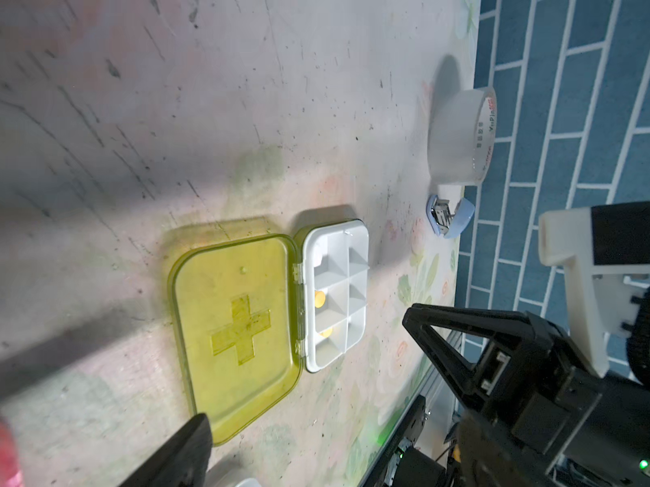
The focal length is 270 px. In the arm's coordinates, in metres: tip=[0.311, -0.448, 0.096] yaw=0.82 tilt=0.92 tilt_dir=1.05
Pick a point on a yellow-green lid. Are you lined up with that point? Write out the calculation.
Yellow-green lid: pixel (233, 288)
Where the gripper would land if lowered vertically: (216, 337)
Gap right in the picture ≈ 0.011 m
Gap up in the picture ≈ 0.022 m
Picture right, in the arm's axes = (cos(yaw), sin(yaw)) = (cos(0.82), sin(0.82)) = (0.682, 0.731)
Picture up, in the arm's axes = (-sin(yaw), cos(yaw)) = (-0.731, 0.682)
Move = gap right × picture right + gap up × picture up = 0.011 × (0.682, 0.731) + 0.022 × (-0.731, 0.682) = (-0.009, 0.023) m
Target = tip + move = (0.311, -0.448) + (-0.009, 0.023) = (0.302, -0.425) m
Length of the move = √((-0.009)² + 0.023²) = 0.025 m
Lined up (within 0.02 m)? 0.025 ≥ 0.02, so no
